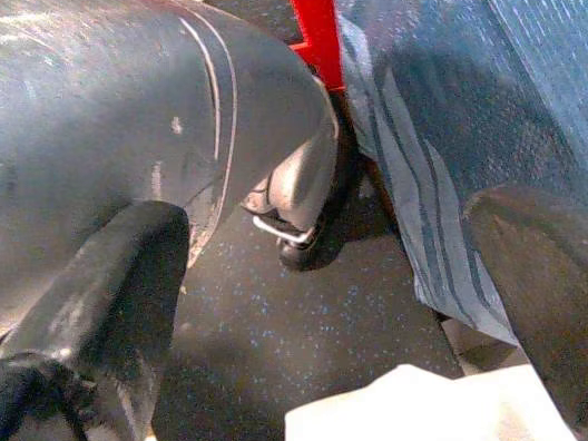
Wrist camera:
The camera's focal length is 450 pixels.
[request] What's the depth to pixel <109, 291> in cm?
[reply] 6.4 centimeters.
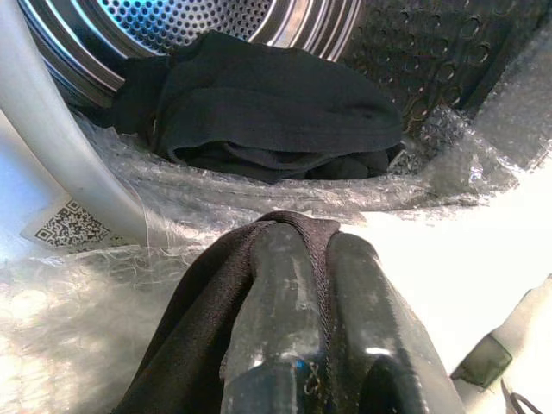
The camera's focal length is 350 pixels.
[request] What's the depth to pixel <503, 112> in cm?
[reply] 26.2 centimeters.
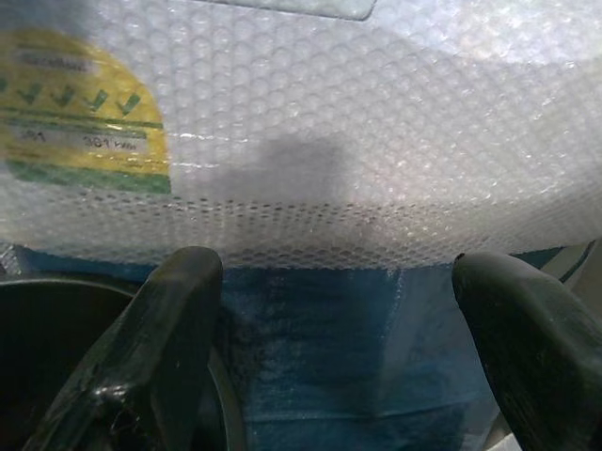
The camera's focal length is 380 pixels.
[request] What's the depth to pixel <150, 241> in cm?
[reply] 25.2 centimeters.
